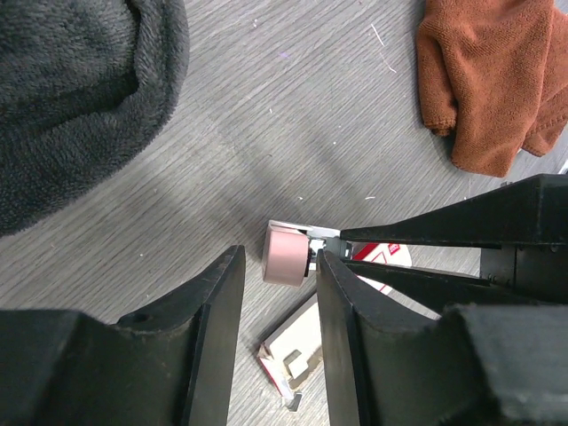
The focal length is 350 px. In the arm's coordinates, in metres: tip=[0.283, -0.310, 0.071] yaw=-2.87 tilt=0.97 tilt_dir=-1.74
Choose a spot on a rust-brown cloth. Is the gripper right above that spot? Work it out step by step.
Rust-brown cloth: at (493, 55)
Spot straight below the gripper: (278, 254)
Offset right in the image ≈ 0.184 m
Offset up in the image ≈ 0.129 m
Image right, in the arm's axes = (cos(yaw), sin(yaw)) = (cos(-2.87), sin(-2.87)) = (-0.963, -0.268)
Image up, in the arm's axes = (-sin(yaw), cos(yaw)) = (0.268, -0.963)
Move = offset right × image right + offset up × image up = 0.184 × (-0.963, -0.268) + 0.129 × (0.268, -0.963) = (-0.143, -0.174) m
Target = tip + move = (0.283, -0.310) + (-0.143, -0.174) = (0.140, -0.484) m
Distance to move = √((-0.143)² + (-0.174)²) = 0.225 m
Lined up (within 0.02 m)? 0.225 ≥ 0.02, so no
